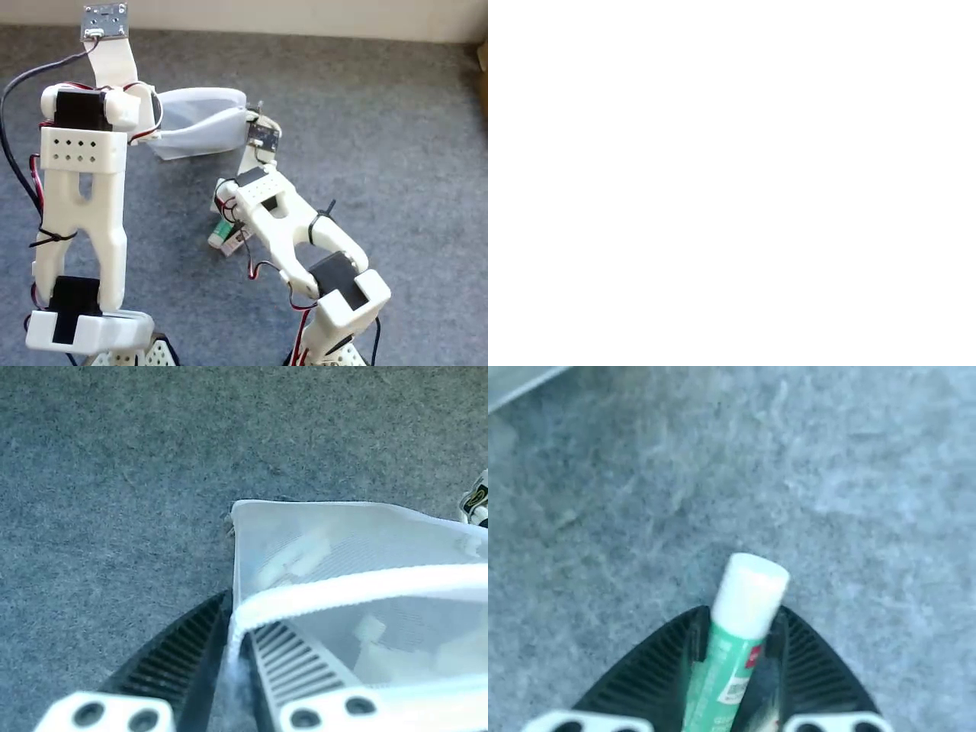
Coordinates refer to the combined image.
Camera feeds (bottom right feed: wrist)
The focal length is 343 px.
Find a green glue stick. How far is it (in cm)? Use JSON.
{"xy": [739, 625], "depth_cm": 10.7}
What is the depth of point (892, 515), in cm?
10.8
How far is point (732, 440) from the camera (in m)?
0.109
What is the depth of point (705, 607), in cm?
12.1
